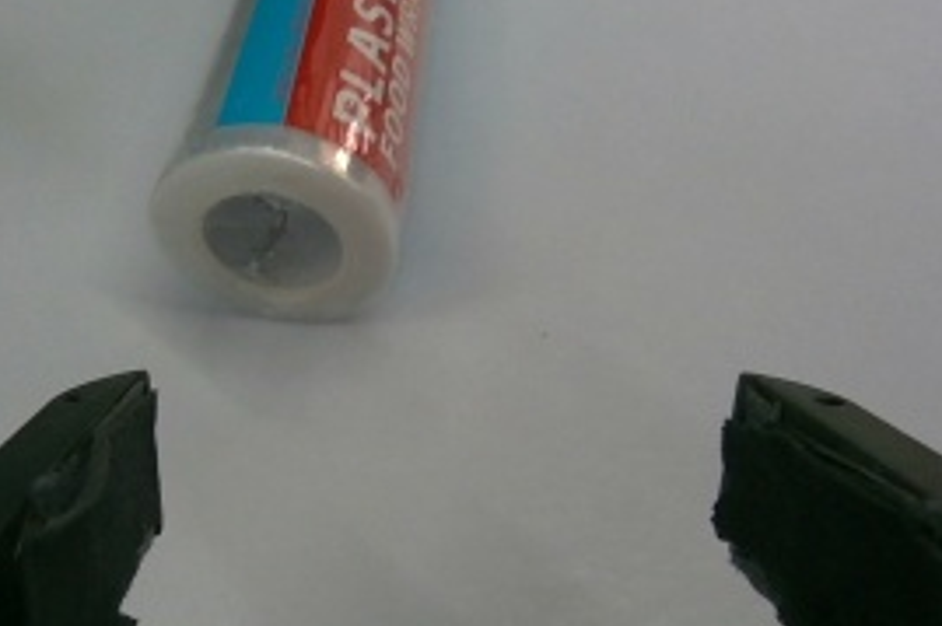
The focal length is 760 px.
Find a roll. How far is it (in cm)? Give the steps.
Pixel: (278, 197)
Edges: (202, 116), (410, 144)
Apparent size = sqrt((410 - 202)^2 + (144 - 116)^2) = 210 px
True size ≈ 5.1 cm
Distance from the camera = focal length * true size / apparent size = 760 * 5.1 / 210 = 18.5 cm
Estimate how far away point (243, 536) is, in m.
0.178
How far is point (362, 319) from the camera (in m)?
0.210
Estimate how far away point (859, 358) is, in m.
0.202
